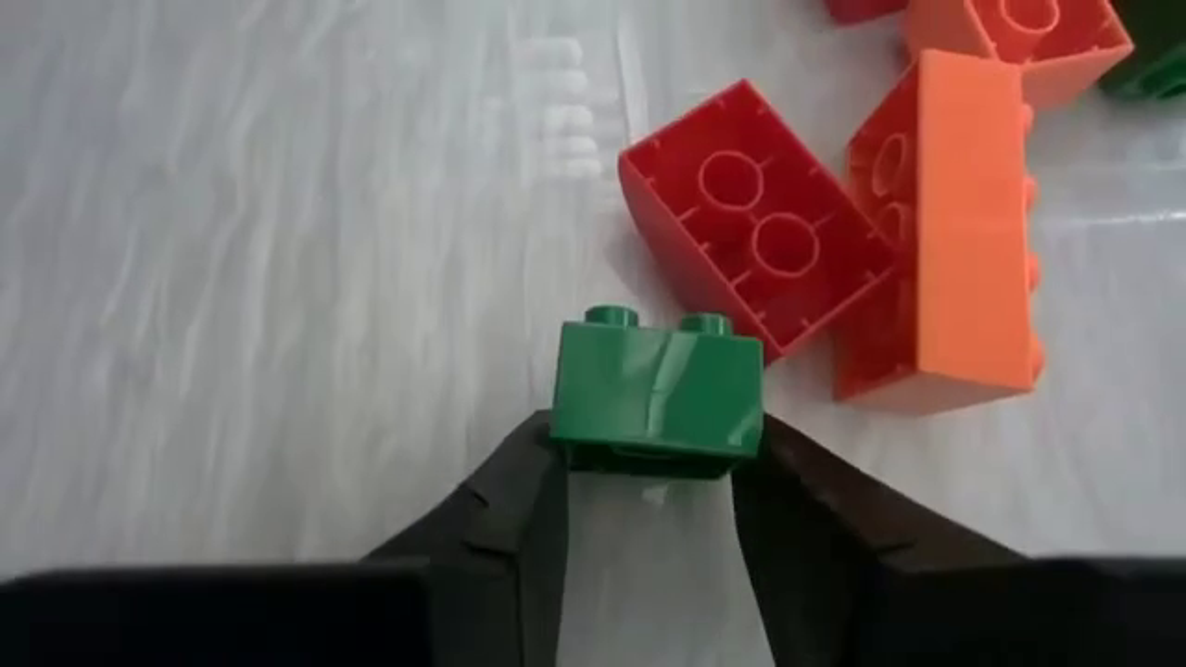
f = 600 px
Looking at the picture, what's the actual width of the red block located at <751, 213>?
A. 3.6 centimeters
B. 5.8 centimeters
A

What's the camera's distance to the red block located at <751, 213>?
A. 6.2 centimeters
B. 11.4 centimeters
B

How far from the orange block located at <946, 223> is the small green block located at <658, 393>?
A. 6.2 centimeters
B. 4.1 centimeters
A

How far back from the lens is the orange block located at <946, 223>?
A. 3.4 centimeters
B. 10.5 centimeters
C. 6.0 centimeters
B

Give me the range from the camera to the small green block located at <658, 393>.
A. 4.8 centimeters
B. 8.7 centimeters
B

